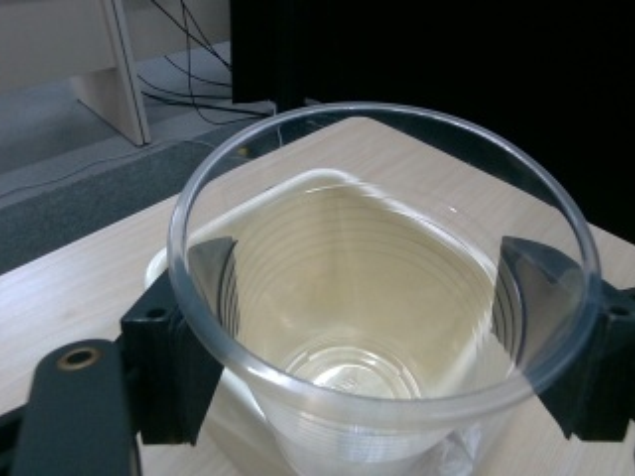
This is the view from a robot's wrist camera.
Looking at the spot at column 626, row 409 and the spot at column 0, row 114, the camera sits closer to the spot at column 626, row 409.
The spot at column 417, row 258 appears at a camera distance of 131 millimeters.
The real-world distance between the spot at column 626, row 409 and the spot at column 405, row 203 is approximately 70 millimeters.
